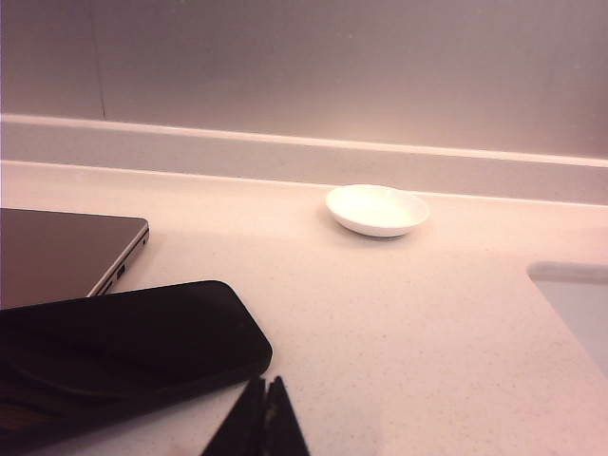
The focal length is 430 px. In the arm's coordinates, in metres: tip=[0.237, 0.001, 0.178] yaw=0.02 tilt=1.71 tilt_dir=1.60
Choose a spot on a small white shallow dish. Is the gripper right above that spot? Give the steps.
Small white shallow dish: at (376, 209)
Going straight down, the gripper lands: below the picture
Gap right in the picture ≈ 0.080 m
Gap up in the picture ≈ 0.348 m
Picture right, in the arm's axes = (cos(yaw), sin(yaw)) = (cos(0.02), sin(0.02)) = (1.000, 0.020)
Picture up, in the arm's axes = (-sin(yaw), cos(yaw)) = (-0.020, 1.000)
Move = gap right · picture right + gap up · picture up = 0.080 · (1.000, 0.020) + 0.348 · (-0.020, 1.000) = (0.073, 0.350) m
New position = tip + move = (0.237, 0.001) + (0.073, 0.350) = (0.310, 0.351) m
Distance to move = √(0.073² + 0.350²) = 0.358 m
Lined up (within 0.02 m)? 0.358 ≥ 0.02, so no
